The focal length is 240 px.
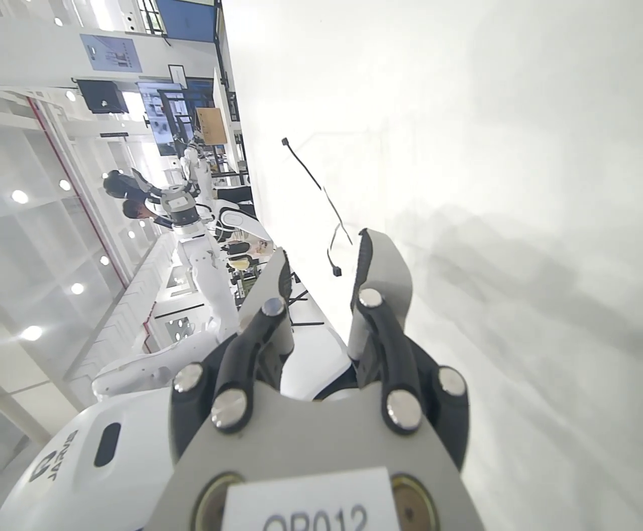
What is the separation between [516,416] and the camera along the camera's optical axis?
0.327ft

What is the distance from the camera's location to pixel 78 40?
9.040 feet

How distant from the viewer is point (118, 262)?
529.5 cm

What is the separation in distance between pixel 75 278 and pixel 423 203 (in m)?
6.554

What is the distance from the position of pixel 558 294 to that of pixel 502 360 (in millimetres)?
41

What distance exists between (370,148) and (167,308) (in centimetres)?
672.4

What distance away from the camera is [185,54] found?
3123 mm

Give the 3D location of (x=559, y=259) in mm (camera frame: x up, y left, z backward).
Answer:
(-2, -79, -76)

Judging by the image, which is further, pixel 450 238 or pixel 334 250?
pixel 334 250

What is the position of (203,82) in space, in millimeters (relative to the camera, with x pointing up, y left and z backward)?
(2527, 1802, -3314)

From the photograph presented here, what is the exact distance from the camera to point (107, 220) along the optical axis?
5154mm

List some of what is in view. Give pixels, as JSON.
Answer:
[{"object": "zip tie", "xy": [306, 171]}]

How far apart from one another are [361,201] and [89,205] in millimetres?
7053

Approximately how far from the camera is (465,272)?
109 millimetres

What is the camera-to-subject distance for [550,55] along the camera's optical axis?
0.069 m

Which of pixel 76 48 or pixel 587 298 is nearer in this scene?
pixel 587 298

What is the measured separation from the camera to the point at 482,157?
0.093 metres

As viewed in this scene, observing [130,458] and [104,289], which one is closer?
[130,458]
